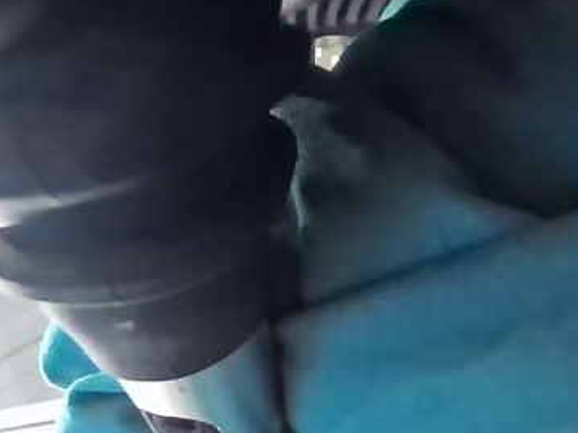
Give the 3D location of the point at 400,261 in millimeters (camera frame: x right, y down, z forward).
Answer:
(15, 6, 67)

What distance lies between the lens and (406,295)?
2.50 inches

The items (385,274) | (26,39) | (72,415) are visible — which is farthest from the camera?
(72,415)

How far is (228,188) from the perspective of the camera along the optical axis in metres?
0.063

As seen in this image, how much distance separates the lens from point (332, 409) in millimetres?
68

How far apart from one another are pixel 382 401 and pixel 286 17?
0.053 meters

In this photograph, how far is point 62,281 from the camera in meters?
0.061

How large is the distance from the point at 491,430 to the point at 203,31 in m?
0.058

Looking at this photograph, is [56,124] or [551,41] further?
[551,41]

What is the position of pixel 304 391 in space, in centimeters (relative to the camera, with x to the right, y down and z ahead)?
(0.2, 2.6, 6.9)

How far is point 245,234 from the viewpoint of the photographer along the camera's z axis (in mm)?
65

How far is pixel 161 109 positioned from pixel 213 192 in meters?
0.013

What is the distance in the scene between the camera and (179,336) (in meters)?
0.065

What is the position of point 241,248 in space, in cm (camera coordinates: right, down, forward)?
(-0.6, 0.4, 6.5)

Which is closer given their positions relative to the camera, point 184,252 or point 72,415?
point 184,252

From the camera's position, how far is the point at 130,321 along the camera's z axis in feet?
0.213

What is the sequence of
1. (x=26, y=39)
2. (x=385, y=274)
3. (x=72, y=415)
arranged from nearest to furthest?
1. (x=26, y=39)
2. (x=385, y=274)
3. (x=72, y=415)

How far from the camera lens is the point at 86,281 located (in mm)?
61

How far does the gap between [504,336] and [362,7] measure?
0.169ft

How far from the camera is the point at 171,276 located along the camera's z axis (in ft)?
0.205

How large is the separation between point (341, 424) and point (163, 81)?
0.050m
